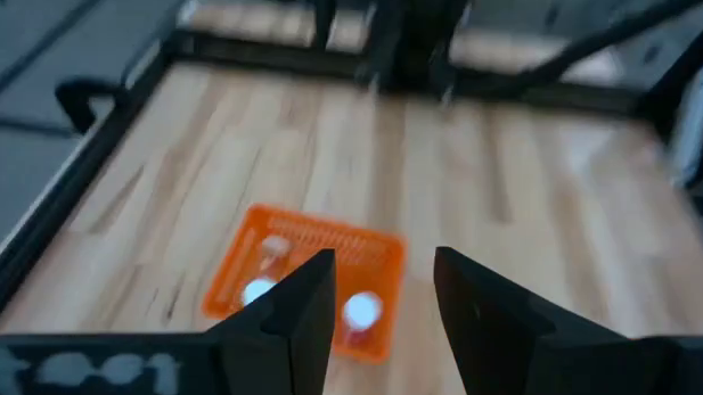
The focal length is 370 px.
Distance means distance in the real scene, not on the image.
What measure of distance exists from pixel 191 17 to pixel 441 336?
2.095 ft

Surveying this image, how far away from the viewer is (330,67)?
0.56 meters

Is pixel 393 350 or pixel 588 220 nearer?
pixel 393 350

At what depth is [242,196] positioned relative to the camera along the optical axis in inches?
16.77

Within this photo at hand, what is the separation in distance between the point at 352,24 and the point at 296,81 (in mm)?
187

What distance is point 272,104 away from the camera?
20.52 inches

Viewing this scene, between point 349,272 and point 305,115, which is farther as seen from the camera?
point 305,115

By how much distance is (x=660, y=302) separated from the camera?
0.38 m

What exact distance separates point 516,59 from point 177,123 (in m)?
0.55

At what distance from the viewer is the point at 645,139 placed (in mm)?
528

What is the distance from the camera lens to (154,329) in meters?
0.33

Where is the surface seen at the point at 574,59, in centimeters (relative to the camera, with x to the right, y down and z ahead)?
(29.2, -18.0, 47.6)

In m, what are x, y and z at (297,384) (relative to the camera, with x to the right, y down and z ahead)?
(-0.010, 0.033, 0.066)

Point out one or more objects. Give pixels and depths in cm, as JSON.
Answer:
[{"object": "basket", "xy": [344, 268], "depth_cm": 37.9}]

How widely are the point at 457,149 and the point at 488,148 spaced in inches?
1.73

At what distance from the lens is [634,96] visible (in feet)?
1.81

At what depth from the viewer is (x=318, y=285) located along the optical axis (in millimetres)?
80

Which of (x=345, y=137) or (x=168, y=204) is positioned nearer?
(x=168, y=204)
